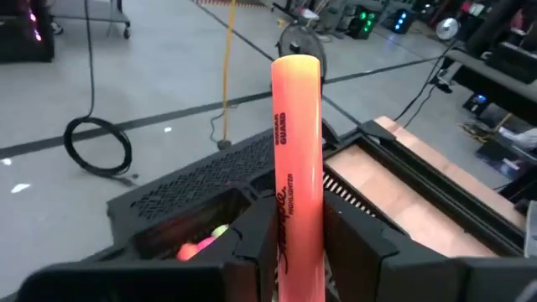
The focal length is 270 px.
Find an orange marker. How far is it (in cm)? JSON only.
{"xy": [295, 68], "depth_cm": 9.2}
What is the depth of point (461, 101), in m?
3.561
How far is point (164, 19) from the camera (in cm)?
277.9
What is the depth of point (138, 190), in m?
0.599
